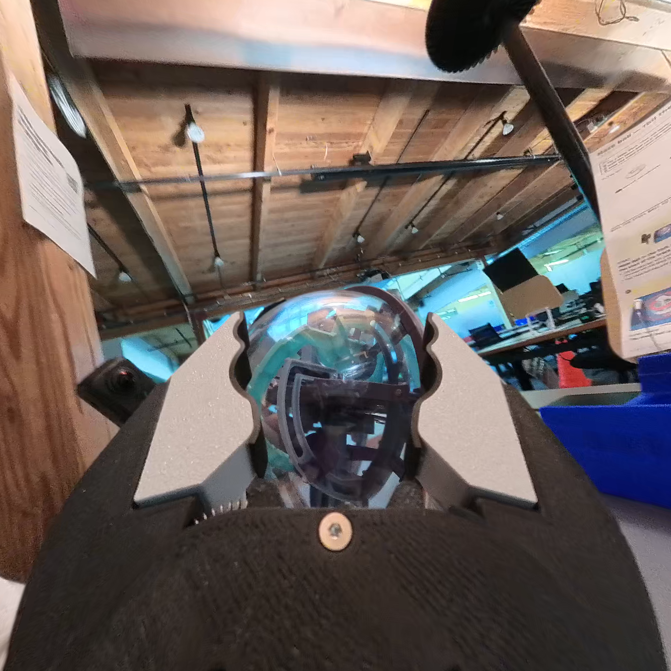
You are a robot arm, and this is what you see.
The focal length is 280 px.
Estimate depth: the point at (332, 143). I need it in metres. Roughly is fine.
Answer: Somewhere near 3.16 m.
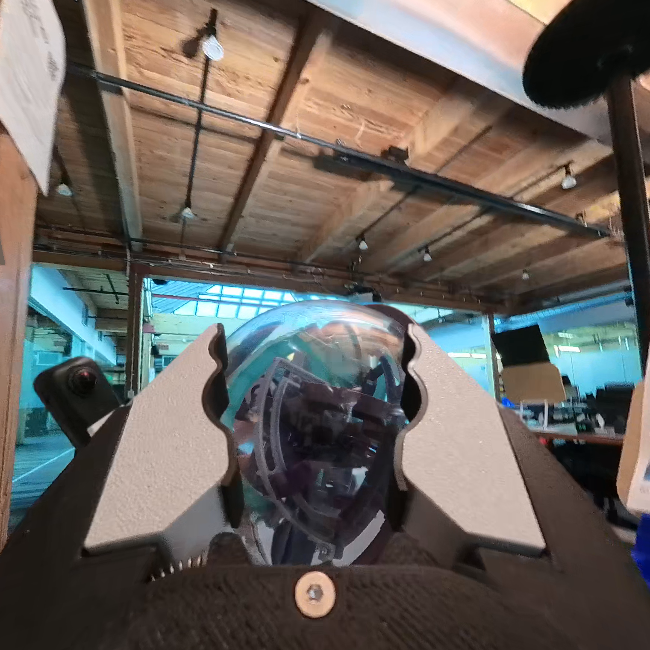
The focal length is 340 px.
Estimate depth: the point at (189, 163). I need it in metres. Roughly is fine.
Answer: Somewhere near 3.77 m.
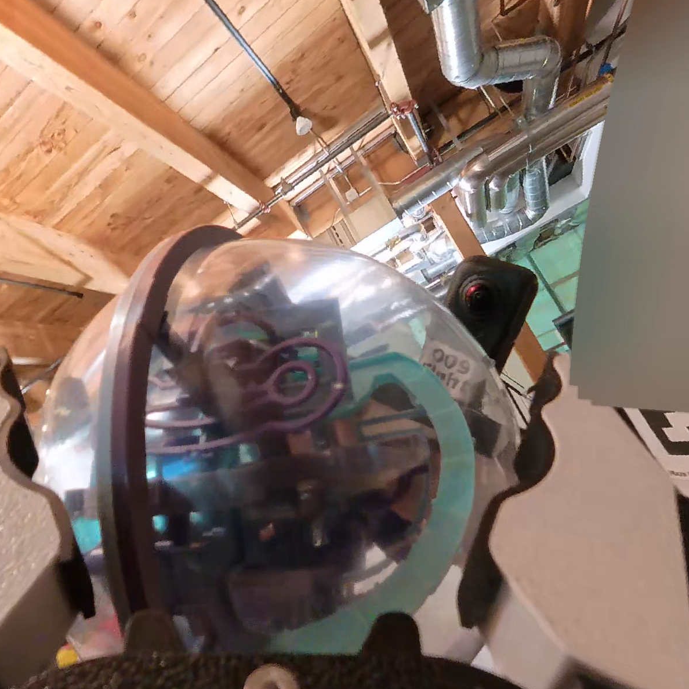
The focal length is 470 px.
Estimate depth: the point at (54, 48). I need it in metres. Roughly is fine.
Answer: Somewhere near 1.91 m.
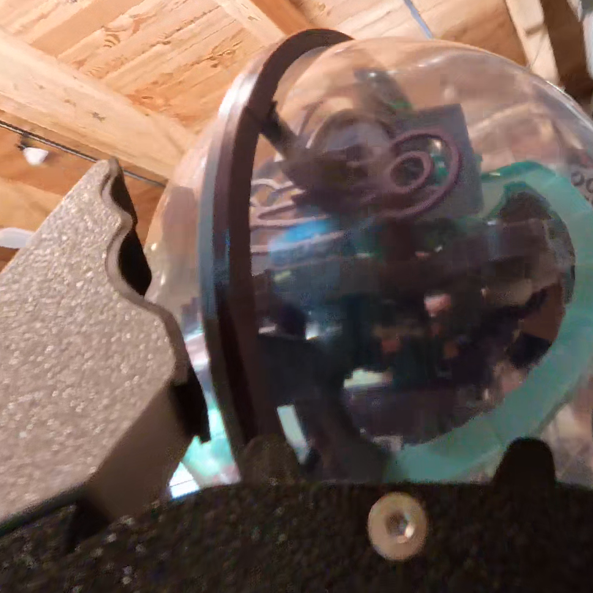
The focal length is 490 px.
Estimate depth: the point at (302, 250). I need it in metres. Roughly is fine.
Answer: Somewhere near 0.12 m.
